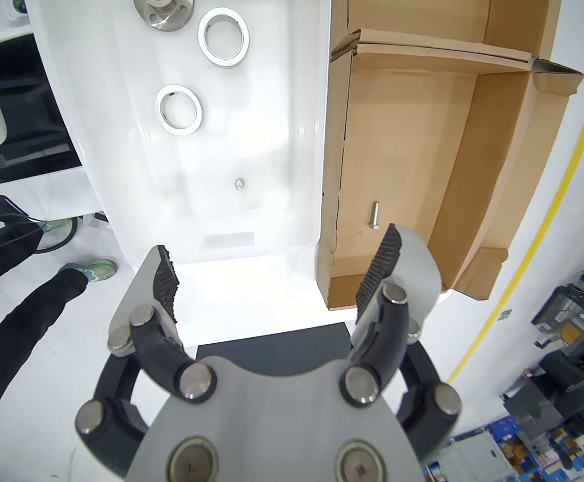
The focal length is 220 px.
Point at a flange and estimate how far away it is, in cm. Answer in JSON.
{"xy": [165, 11], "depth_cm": 18.8}
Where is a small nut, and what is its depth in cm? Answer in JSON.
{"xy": [240, 183], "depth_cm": 28.4}
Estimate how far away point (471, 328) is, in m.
1.823
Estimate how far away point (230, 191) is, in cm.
29.2
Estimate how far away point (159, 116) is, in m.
0.233
